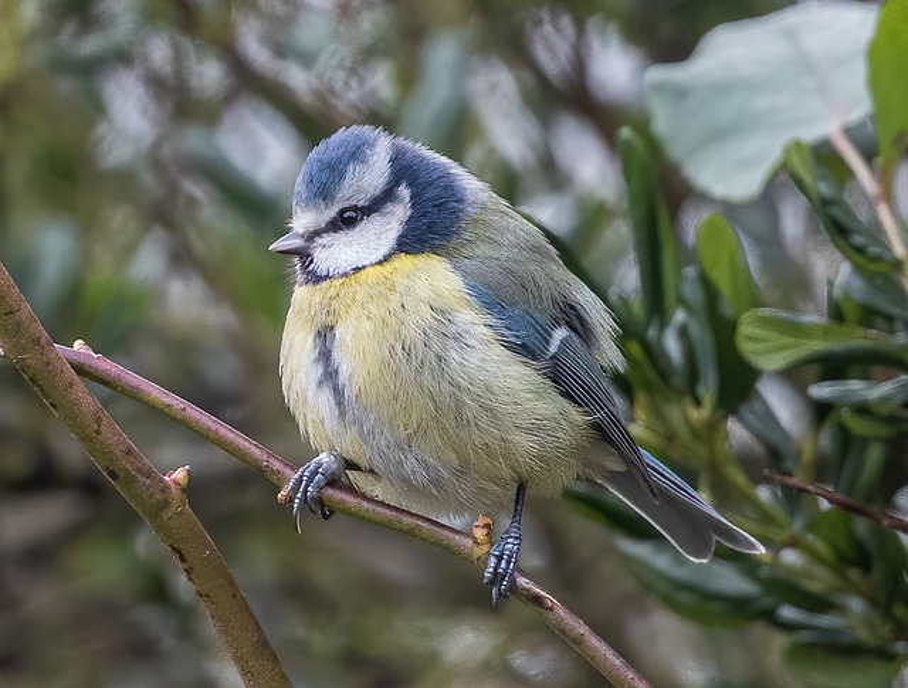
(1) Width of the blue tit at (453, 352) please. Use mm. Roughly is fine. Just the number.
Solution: 60
